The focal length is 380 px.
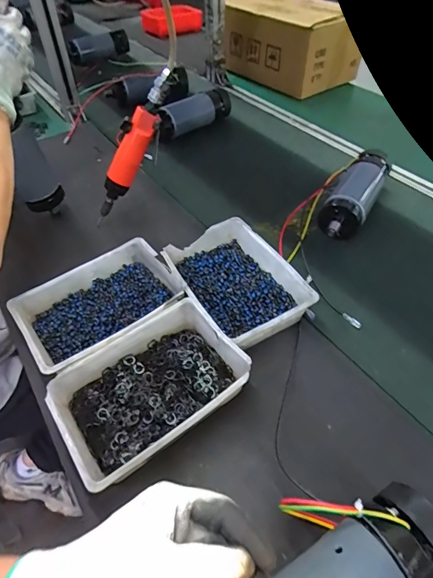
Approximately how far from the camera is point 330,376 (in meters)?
0.462

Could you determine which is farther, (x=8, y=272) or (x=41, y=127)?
(x=41, y=127)

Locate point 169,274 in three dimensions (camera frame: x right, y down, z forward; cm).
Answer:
(-6.8, -2.0, 54.4)

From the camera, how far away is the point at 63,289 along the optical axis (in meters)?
0.544

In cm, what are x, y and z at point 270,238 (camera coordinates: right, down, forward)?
(9.3, -8.7, 65.5)

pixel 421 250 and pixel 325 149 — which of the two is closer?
pixel 421 250

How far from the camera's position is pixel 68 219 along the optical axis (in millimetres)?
735

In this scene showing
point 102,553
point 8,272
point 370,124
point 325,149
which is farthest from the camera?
point 370,124

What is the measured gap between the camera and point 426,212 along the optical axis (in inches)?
28.31

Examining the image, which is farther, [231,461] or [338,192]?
[338,192]

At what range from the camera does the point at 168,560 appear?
242 mm

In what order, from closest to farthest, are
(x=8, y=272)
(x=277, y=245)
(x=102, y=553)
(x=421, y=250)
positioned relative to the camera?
(x=102, y=553) → (x=421, y=250) → (x=277, y=245) → (x=8, y=272)

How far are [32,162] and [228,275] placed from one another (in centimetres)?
56.0

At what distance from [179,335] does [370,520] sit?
0.285 m

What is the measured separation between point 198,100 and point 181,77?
0.232m

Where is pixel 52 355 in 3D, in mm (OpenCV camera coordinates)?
(-208, 84, 485)

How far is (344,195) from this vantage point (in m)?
0.655

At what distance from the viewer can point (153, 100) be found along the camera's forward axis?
1.872ft

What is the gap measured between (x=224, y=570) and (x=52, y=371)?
286mm

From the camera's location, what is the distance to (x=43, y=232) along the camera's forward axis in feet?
2.381

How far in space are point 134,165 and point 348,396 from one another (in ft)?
1.557

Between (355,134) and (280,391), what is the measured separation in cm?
106.0

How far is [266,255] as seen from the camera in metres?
0.579
